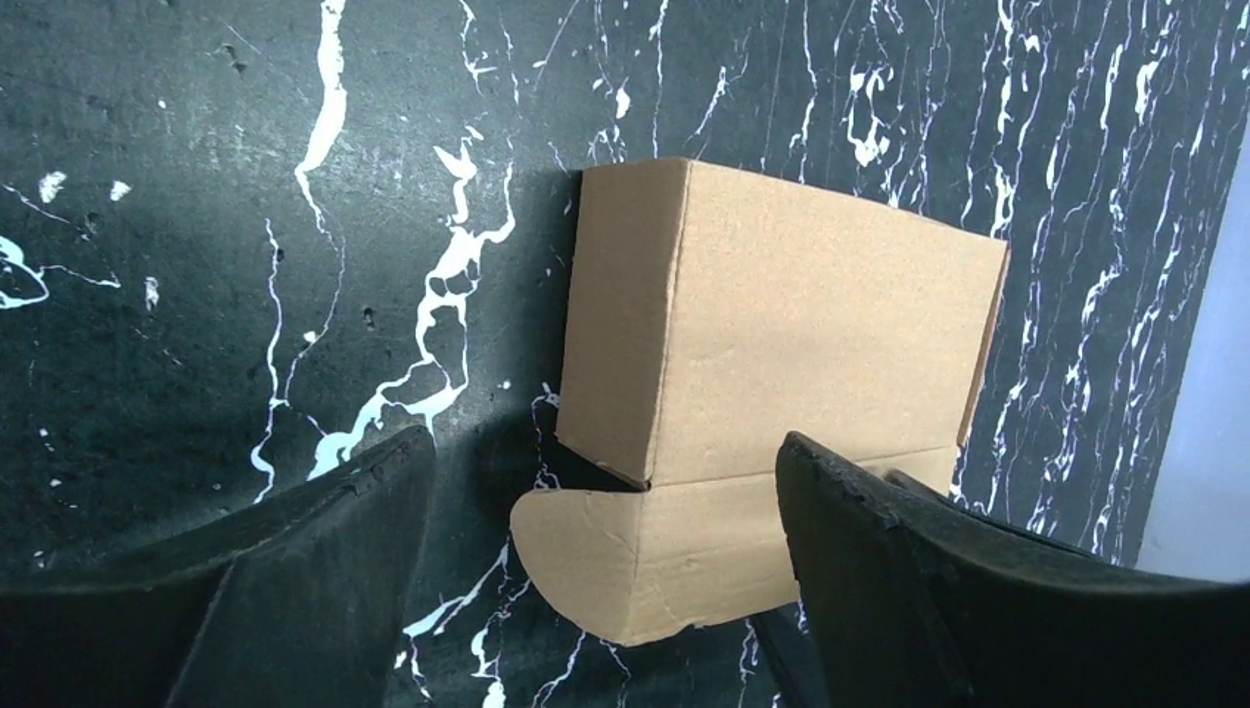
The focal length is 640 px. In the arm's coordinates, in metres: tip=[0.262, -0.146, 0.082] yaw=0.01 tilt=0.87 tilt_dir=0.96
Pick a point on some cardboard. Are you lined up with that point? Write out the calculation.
Cardboard: at (783, 309)
Spot straight below the gripper: (484, 378)
Gap right in the image ≈ 0.077 m
Gap up in the image ≈ 0.022 m
Image right, in the arm's axes = (cos(yaw), sin(yaw)) = (cos(0.01), sin(0.01)) = (1.000, 0.010)
Image up, in the arm's axes = (-sin(yaw), cos(yaw)) = (-0.010, 1.000)
Move = gap right * image right + gap up * image up = 0.077 * (1.000, 0.010) + 0.022 * (-0.010, 1.000) = (0.077, 0.023) m
Goal = tip + move = (0.262, -0.146) + (0.077, 0.023) = (0.339, -0.123) m
Length of the move = sqrt(0.077^2 + 0.023^2) = 0.080 m
Lined up (within 0.02 m)? 0.080 >= 0.02, so no
